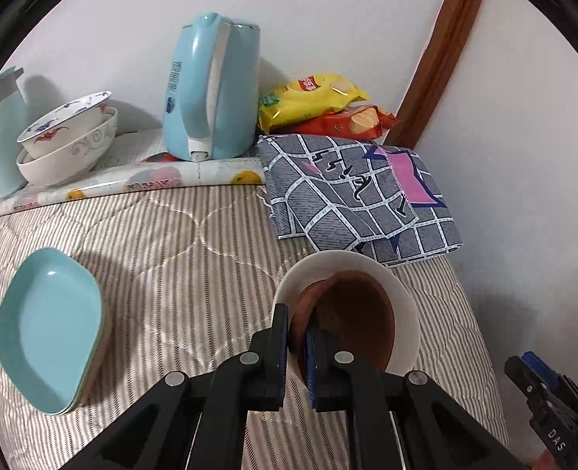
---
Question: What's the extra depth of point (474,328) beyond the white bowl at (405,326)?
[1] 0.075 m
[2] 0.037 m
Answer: 1

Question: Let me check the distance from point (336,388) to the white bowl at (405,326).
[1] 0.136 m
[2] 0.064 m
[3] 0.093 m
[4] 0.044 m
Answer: 1

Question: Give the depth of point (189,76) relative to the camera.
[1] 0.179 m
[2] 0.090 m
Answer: 1

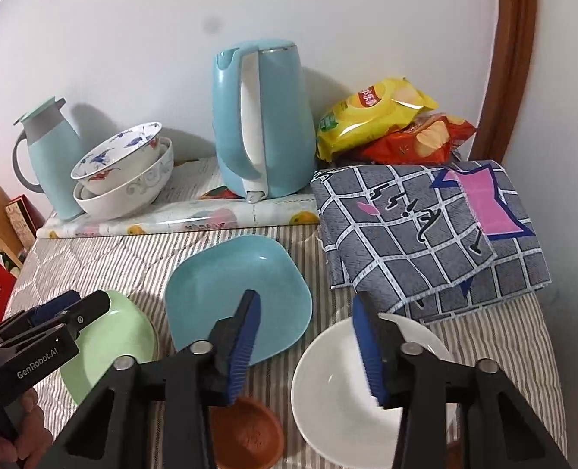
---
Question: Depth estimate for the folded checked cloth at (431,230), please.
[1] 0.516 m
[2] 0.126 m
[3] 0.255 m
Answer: 3

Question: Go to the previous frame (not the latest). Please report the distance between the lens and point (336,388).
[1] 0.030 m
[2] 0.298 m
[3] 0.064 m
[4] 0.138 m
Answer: 3

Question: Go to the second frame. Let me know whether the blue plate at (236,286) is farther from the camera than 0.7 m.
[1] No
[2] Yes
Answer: 1

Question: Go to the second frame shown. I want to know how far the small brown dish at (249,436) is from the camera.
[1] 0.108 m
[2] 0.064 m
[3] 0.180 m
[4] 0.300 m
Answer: 3

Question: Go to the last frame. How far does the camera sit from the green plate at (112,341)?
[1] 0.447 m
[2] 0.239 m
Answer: 2

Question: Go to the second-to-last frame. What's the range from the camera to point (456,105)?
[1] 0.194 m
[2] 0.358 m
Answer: 2

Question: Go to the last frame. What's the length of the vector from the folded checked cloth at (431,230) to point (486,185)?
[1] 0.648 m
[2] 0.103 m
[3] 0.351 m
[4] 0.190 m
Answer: 2

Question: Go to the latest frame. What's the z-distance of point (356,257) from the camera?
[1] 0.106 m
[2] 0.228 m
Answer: 2

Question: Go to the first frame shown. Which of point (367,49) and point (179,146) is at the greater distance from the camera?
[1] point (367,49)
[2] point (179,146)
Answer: 1

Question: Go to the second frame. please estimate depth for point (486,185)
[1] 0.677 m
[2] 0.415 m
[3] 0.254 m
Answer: 3

